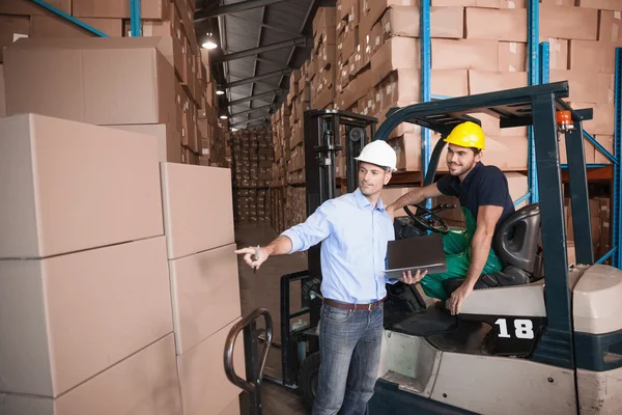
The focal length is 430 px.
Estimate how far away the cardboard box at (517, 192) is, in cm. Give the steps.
Edge pixels: (509, 172), (518, 208)
True span ≈ 33.6 cm
Span in the image = √((518 - 509)² + (208 - 172)²) = 37 px
Depth = focal length · true span / span in the image = 430 · 33.6 / 37 = 390.5 cm
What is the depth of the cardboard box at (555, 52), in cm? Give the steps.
Edge pixels: (555, 38), (555, 69)
True span ≈ 29.0 cm
Span in the image = 69 - 38 = 31 px
Depth = focal length · true span / span in the image = 430 · 29.0 / 31 = 402.3 cm
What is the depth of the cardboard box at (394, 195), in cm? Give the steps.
Edge pixels: (383, 189), (417, 188)
True span ≈ 29.7 cm
Span in the image = √((417 - 383)² + (189 - 188)²) = 34 px
Depth = focal length · true span / span in the image = 430 · 29.7 / 34 = 375.6 cm
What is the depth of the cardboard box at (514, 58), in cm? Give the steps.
Edge pixels: (512, 42), (512, 71)
True span ≈ 26.6 cm
Span in the image = 71 - 42 = 29 px
Depth = focal length · true span / span in the image = 430 · 26.6 / 29 = 394.4 cm
